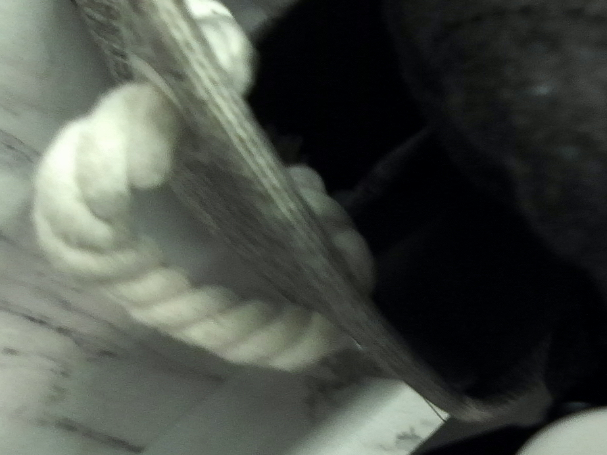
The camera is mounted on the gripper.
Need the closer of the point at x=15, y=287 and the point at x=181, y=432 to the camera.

point at x=15, y=287

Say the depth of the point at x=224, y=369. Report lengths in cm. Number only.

30.4

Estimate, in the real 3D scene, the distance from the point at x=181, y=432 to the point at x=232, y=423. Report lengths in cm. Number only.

2.4

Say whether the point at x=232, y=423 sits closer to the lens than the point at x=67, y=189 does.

No

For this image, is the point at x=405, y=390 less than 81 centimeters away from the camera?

Yes

